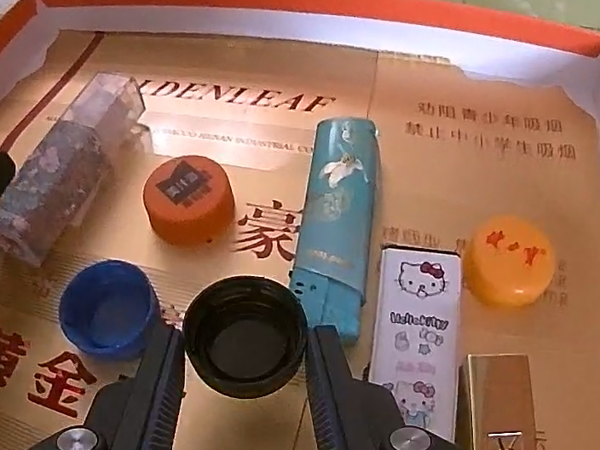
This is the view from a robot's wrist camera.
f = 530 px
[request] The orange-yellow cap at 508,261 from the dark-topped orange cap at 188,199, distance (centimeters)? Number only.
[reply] 10.3
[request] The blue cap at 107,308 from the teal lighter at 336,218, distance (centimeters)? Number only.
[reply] 7.5
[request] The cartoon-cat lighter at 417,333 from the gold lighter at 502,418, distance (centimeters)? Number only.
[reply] 3.4
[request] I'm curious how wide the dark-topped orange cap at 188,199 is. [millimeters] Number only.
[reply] 28
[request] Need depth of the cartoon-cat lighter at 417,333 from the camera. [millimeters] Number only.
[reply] 135
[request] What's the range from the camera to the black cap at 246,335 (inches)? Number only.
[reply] 5.1
